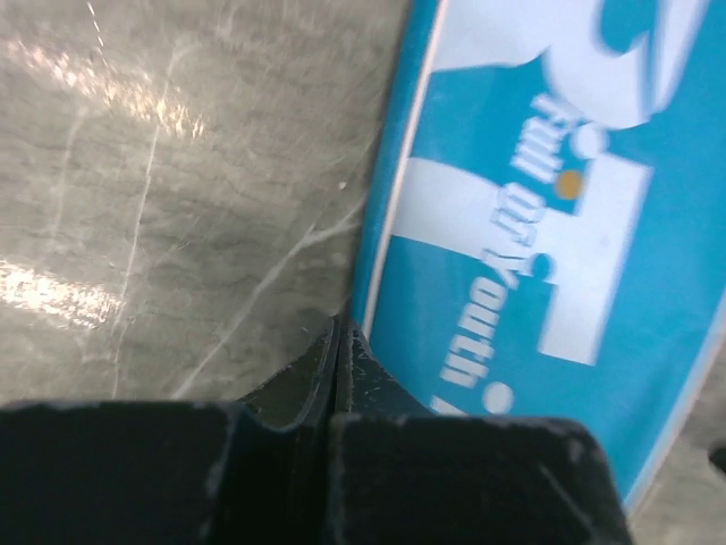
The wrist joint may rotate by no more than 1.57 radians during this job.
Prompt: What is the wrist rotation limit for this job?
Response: The wrist rotation limit is 1.57 radians.

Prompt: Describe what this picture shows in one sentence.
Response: A dark gripper at the bottom of the view is close to a blue and white printed item lying on a grey surface with pale streaks.

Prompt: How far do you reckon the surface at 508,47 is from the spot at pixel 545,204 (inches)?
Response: 2.3

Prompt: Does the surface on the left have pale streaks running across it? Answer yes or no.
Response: Yes

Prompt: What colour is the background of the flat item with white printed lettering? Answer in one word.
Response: Blue

